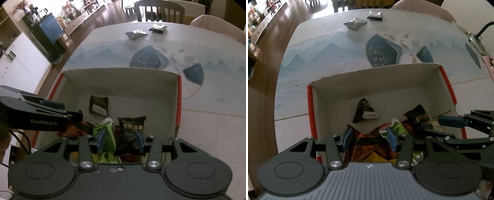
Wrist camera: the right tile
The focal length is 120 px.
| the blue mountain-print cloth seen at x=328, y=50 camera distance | 0.331 metres |
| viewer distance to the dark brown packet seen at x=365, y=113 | 0.238 metres |
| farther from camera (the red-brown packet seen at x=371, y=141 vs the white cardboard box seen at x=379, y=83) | the white cardboard box |
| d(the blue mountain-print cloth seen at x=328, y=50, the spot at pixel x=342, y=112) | 0.212 metres |
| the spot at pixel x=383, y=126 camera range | 0.252 metres |
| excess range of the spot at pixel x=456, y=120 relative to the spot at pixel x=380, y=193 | 0.107 metres |
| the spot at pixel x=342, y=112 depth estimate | 0.270 metres |
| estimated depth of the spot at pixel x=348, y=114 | 0.269 metres |
